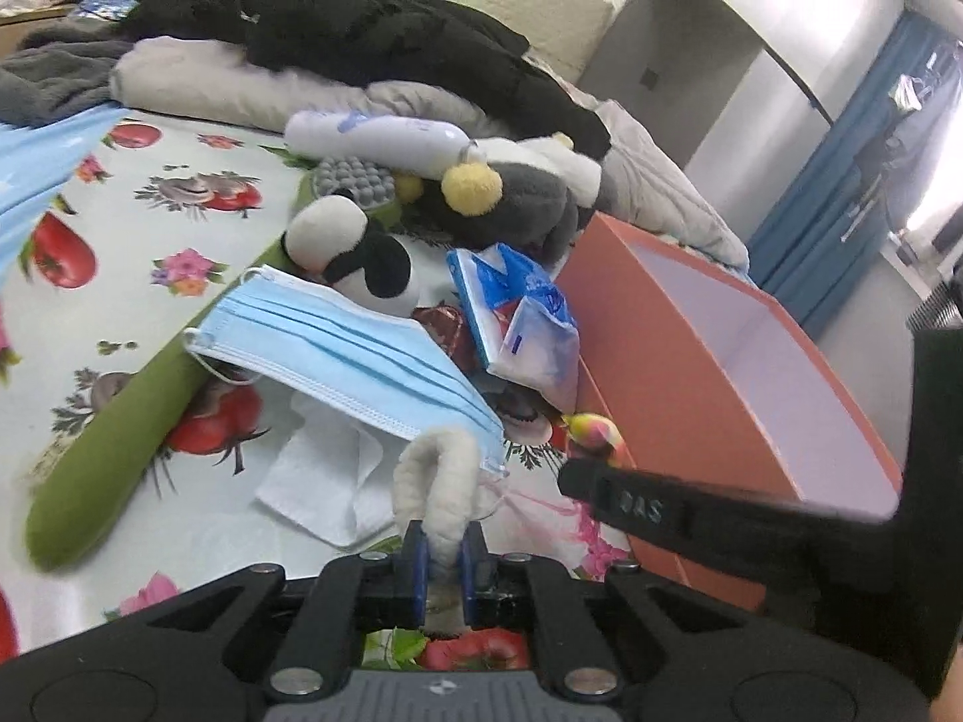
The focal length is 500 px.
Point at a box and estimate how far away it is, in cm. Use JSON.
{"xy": [713, 388], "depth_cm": 26.3}
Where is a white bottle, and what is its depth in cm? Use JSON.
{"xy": [421, 148], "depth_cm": 41.5}
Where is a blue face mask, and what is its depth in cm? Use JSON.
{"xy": [378, 367], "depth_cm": 26.1}
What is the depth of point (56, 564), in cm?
16.1
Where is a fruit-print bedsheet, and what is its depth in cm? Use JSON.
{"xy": [171, 205], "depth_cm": 36.0}
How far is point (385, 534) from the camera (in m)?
0.25
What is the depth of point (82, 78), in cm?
42.8
